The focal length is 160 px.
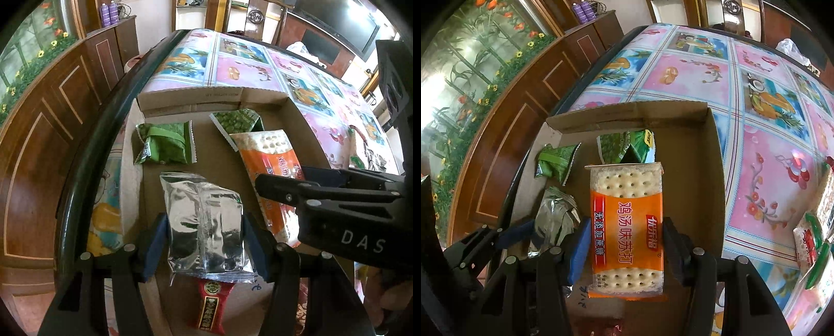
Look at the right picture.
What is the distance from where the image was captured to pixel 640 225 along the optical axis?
10.7cm

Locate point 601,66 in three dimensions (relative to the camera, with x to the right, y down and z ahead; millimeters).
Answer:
(-49, -234, 269)

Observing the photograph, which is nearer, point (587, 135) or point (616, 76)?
point (587, 135)

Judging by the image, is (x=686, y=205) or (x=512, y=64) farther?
(x=512, y=64)

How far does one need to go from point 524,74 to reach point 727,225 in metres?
1.051

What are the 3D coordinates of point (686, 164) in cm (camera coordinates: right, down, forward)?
(6.1, -1.3, 14.7)

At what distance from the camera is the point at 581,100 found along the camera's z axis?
235 mm

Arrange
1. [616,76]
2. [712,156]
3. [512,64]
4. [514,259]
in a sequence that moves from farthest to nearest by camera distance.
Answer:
[512,64] → [616,76] → [712,156] → [514,259]

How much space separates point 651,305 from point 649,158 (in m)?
0.137

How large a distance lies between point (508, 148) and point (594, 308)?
35.63 inches

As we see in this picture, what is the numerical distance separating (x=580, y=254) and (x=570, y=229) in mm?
58

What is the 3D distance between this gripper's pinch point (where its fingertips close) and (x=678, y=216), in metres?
0.047

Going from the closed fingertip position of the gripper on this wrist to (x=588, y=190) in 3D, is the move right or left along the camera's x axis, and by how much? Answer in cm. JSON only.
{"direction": "left", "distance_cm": 4.1}

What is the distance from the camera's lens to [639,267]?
0.321 ft

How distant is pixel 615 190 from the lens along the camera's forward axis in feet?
0.389

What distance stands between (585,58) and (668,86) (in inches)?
46.10

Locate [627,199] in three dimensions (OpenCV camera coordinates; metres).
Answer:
(0.002, 0.016, 0.115)

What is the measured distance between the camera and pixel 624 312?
0.113 meters

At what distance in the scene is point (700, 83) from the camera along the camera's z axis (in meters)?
0.184

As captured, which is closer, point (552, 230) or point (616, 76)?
point (552, 230)

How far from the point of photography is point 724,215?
9.2 centimetres

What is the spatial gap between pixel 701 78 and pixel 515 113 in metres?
0.907

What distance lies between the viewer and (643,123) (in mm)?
170

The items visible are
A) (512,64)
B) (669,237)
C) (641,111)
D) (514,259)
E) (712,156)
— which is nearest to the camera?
(514,259)

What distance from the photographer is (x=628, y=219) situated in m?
0.110

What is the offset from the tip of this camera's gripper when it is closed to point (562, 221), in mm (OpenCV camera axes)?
(-61, 5, 10)

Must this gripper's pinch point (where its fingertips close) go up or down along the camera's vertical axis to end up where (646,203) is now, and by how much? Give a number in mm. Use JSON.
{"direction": "up", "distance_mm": 18}
